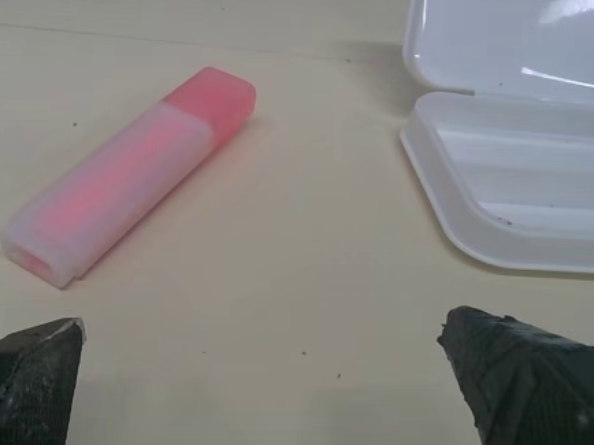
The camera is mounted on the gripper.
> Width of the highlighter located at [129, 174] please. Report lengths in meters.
0.027 m
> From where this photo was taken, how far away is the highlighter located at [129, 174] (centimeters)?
16.9 cm
